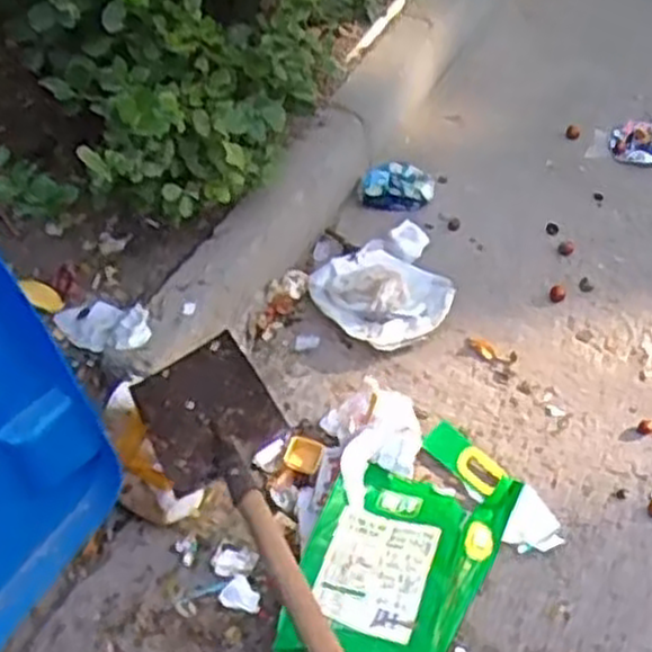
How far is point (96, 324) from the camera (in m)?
1.567
